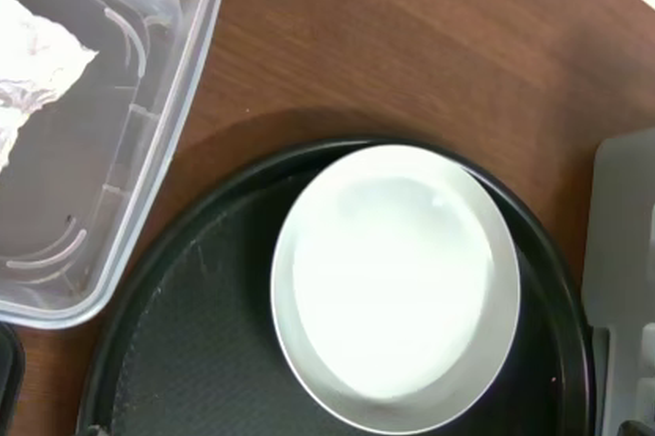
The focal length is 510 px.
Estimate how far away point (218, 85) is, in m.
0.307
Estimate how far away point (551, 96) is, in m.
0.441
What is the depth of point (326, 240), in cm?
33.0
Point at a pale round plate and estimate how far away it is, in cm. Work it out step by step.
Pixel: (395, 279)
Edge pixels: (395, 145), (395, 433)
Apparent size = 433 - 145 = 288 px
Real size: about 18.9 cm
Depth = focal length * real size / apparent size = 510 * 18.9 / 288 = 33.5 cm
